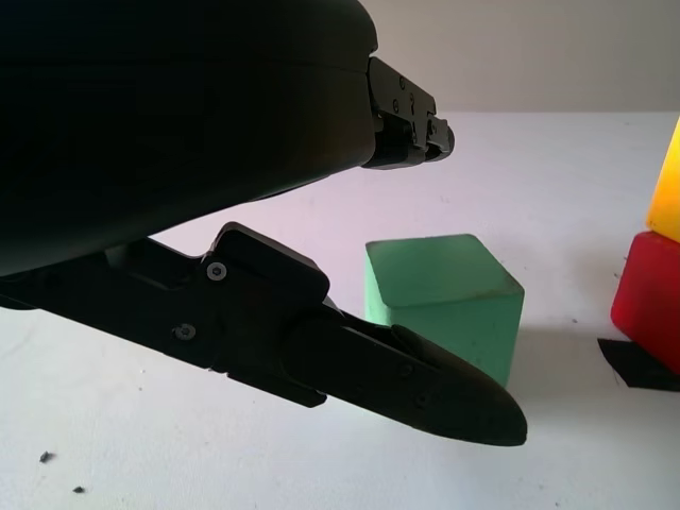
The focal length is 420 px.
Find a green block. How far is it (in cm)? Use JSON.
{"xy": [446, 299], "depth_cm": 13.5}
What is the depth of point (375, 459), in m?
0.141
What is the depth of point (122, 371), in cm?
18.1
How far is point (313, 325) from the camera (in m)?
0.086
